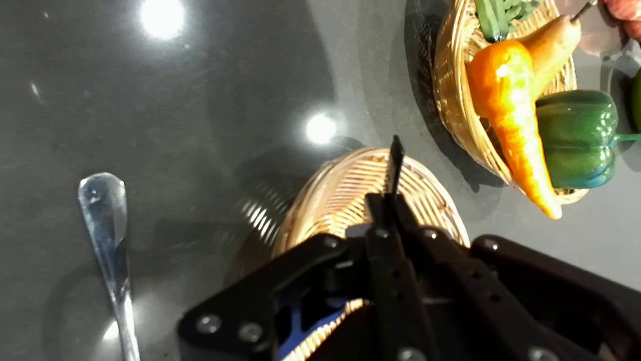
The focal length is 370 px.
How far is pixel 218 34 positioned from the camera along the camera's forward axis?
22.6cm

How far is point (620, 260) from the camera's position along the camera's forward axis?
0.560 metres

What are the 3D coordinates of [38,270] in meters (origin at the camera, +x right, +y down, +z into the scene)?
(-0.133, 0.042, 0.173)

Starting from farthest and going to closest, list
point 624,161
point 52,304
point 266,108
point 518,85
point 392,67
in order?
point 624,161 > point 392,67 > point 518,85 > point 266,108 > point 52,304

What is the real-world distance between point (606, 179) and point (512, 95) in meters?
0.127

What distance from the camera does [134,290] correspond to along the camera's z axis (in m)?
0.195

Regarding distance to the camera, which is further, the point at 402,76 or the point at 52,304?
the point at 402,76

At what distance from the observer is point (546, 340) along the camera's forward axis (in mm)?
72

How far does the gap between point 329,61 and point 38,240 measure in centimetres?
20.7

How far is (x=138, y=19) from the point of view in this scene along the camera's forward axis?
202 mm

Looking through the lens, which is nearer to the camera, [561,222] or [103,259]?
[103,259]

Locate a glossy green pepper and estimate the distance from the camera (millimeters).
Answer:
(579, 135), 292 millimeters

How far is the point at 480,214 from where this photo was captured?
36.8cm

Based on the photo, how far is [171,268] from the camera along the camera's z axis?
0.673 ft

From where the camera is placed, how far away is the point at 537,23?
0.329m

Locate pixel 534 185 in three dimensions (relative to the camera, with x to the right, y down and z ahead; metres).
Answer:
(0.156, 0.004, 0.269)

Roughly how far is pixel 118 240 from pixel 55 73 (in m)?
0.088

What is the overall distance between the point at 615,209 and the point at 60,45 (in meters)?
0.695
